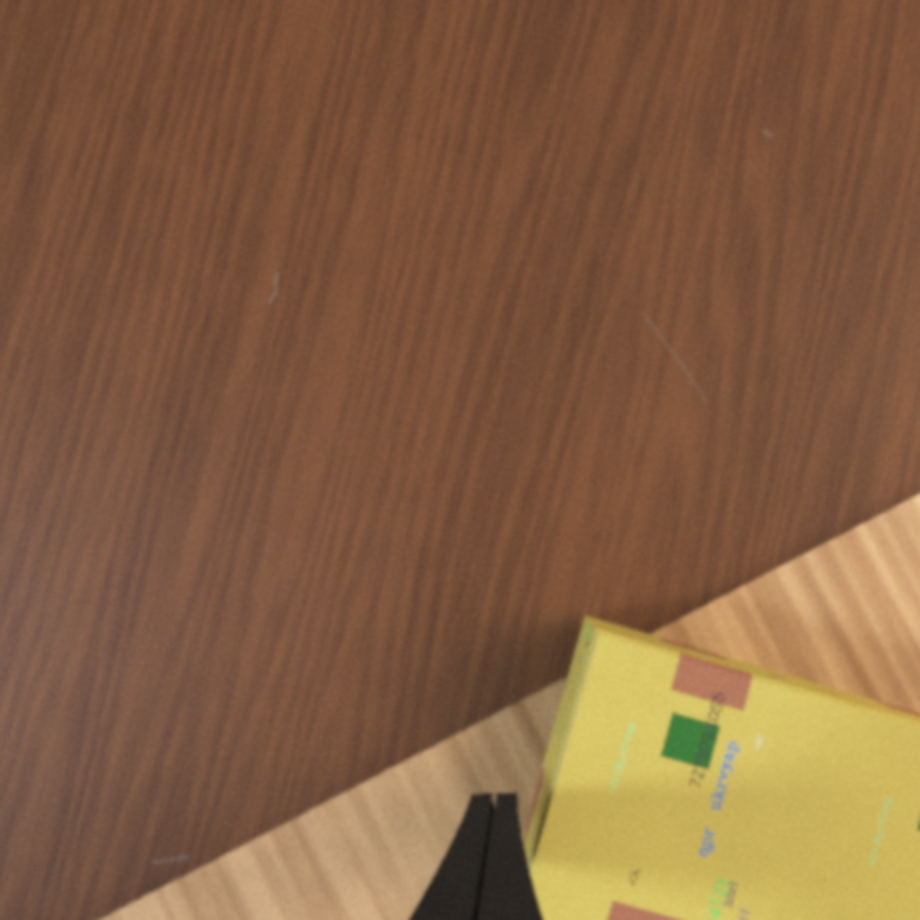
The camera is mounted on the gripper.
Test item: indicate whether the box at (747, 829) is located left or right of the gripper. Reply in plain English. To center on the box at (747, 829), the arm must translate right.
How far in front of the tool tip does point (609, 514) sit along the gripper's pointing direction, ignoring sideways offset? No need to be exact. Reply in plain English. The along-axis distance from the fingertips to point (609, 514) works out to 3cm.
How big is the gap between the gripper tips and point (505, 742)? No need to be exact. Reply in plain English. Right now, point (505, 742) is 2cm from the gripper tips.
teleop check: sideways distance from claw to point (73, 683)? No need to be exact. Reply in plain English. Seen from the wrist camera, point (73, 683) is offset from the fingertips by 9cm to the left.
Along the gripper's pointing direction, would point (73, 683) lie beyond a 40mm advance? no
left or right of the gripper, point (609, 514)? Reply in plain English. Horizontally, point (609, 514) is offset from the gripper to the right.
